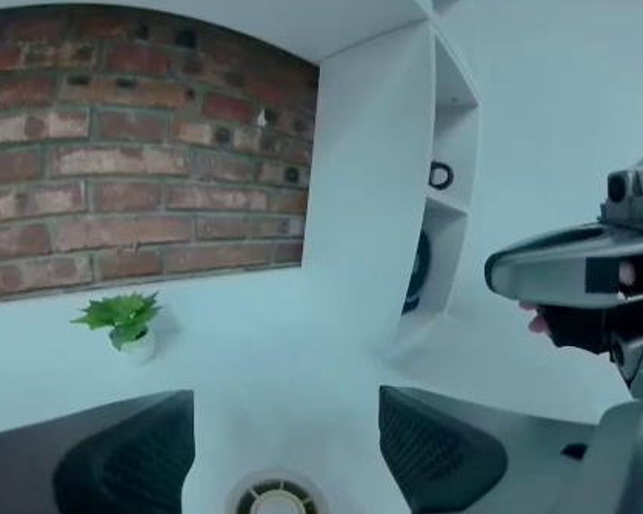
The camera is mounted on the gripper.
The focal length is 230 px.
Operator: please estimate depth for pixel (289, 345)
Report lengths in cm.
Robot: 35.6
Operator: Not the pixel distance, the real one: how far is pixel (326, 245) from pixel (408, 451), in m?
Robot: 0.398
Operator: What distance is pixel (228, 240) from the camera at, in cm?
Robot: 47.1
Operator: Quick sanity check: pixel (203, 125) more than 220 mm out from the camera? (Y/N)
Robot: Y.
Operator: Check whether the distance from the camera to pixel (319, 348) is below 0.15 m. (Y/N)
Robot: N.
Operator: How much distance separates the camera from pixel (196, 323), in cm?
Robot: 35.7
